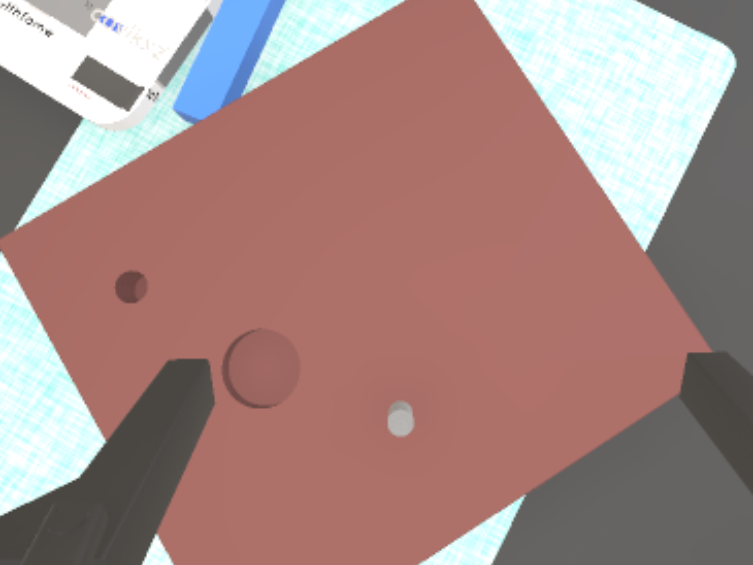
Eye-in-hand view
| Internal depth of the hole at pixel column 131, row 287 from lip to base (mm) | 17 mm |
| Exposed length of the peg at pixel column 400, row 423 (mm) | 25 mm |
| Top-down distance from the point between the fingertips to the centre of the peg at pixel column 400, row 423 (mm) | 23 mm |
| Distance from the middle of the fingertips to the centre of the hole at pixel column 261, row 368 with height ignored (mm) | 60 mm |
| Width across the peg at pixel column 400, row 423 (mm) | 8 mm |
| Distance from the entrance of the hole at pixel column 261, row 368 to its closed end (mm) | 9 mm |
